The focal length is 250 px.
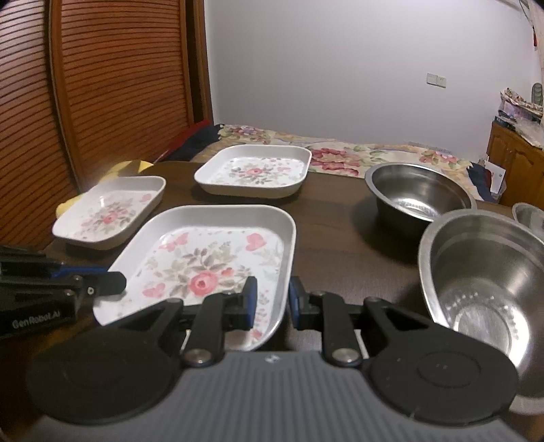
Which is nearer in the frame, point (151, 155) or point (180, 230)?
point (180, 230)

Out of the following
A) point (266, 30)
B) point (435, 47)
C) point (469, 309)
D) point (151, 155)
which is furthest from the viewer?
point (266, 30)

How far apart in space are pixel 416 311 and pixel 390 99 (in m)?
1.954

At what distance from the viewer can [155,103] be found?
89.6cm

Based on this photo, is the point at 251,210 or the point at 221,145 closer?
the point at 251,210

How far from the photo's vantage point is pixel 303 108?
1.908 metres

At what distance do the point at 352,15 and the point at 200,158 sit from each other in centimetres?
157.9

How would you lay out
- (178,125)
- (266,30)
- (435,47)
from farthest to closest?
1. (266,30)
2. (435,47)
3. (178,125)

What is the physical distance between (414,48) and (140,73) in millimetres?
1812

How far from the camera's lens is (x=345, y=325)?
72mm

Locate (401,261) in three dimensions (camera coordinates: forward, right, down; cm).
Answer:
(21.1, 11.6, 3.5)

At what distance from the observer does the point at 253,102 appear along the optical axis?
2006 mm

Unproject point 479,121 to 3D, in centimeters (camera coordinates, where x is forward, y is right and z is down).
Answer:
(140.5, 165.6, -83.0)

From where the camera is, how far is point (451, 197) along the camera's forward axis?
0.243 metres

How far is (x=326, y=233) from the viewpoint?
249 mm

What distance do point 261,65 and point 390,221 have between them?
203.8 cm

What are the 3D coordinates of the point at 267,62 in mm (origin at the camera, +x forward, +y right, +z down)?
(1755, -67, -1316)

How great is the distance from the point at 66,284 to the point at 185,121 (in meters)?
1.188

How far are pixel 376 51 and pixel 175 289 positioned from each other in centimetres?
202.3

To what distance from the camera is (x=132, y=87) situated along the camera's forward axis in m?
0.751

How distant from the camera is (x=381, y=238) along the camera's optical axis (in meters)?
0.238

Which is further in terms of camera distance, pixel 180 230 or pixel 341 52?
pixel 341 52

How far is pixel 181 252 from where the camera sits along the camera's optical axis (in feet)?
0.635
